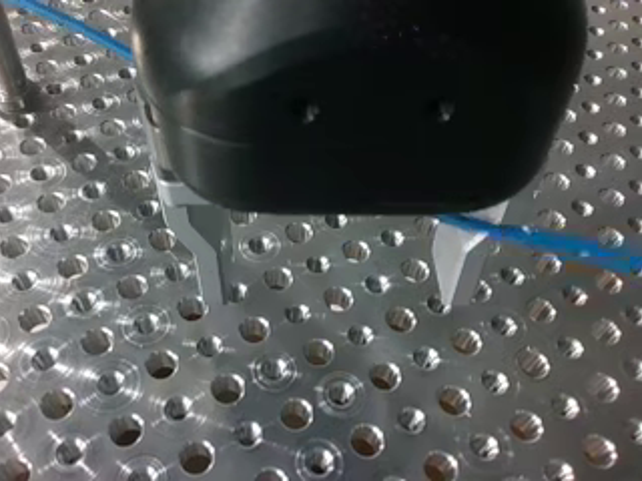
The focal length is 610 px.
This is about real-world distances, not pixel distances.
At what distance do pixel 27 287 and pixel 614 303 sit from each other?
18.4 cm

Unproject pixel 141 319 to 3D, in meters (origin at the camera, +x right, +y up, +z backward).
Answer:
(-0.053, -0.023, -0.178)

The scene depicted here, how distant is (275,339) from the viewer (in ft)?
0.58

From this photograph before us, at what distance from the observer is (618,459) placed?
0.17 metres

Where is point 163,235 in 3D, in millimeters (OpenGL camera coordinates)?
(-52, 2, -198)

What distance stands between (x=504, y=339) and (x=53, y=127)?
17.3 centimetres

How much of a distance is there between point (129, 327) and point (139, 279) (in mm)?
17

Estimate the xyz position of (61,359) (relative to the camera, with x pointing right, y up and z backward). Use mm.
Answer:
(-73, -33, -167)

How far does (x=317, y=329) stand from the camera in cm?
18.2

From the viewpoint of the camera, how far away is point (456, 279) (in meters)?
0.17

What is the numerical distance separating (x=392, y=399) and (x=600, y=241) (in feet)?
0.33

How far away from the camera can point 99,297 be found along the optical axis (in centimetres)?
18.0

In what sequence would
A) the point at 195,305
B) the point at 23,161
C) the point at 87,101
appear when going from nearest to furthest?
the point at 195,305, the point at 23,161, the point at 87,101

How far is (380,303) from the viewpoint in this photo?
0.19 meters

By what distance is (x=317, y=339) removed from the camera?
0.590ft

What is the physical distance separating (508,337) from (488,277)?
2.2cm

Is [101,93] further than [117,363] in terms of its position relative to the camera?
Yes

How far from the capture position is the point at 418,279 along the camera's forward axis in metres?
0.20

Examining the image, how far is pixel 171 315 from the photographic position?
0.588ft

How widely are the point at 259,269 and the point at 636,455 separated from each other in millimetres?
119

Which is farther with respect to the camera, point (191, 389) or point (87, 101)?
point (87, 101)

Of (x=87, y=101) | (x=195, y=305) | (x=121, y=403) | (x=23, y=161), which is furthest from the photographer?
(x=87, y=101)

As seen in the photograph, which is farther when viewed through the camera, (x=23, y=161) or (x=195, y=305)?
(x=23, y=161)
